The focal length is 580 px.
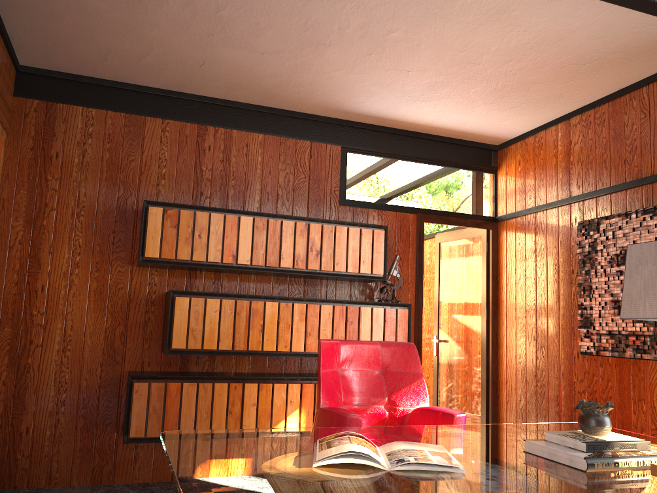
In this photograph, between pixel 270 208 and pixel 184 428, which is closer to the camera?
pixel 184 428

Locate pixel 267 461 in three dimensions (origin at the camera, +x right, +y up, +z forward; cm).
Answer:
(-17, -61, 164)

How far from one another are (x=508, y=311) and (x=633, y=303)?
2.50 m

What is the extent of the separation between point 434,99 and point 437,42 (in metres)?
0.79

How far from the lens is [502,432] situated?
229 cm

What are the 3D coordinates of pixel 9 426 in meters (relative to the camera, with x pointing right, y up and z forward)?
(-1.89, -1.07, 3.44)

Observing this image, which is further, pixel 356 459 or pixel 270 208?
pixel 270 208

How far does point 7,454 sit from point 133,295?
1157 millimetres

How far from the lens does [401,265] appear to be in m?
4.44

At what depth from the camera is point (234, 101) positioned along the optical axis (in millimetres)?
4111

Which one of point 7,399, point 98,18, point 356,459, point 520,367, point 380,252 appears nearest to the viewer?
point 356,459

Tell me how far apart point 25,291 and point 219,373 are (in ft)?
4.24

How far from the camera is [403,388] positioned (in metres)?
3.03

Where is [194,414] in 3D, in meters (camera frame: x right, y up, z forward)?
(-0.81, -1.01, 3.50)

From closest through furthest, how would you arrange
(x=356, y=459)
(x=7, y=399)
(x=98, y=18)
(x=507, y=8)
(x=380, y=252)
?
(x=356, y=459)
(x=507, y=8)
(x=98, y=18)
(x=7, y=399)
(x=380, y=252)

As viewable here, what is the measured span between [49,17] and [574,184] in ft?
11.1

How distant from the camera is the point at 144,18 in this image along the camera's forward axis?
120 inches

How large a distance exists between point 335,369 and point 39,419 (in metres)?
1.89

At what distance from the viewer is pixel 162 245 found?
355 cm

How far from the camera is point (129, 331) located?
3.72 m

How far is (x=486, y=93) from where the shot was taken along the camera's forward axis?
150 inches

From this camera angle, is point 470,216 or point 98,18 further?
point 470,216

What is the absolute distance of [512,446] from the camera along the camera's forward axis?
2018mm
